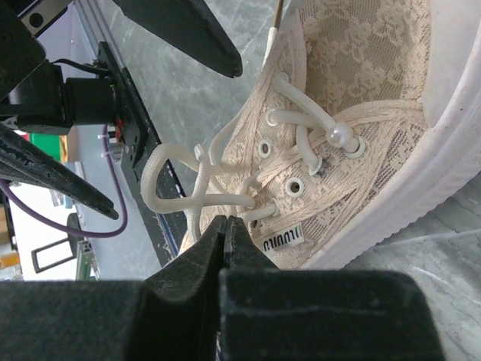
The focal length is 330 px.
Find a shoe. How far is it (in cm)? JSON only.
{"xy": [427, 72], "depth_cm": 9.9}
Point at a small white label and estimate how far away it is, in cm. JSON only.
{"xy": [289, 237], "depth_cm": 14.2}
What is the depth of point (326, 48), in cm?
14.4
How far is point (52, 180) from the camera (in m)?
0.106
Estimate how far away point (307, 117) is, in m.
0.135
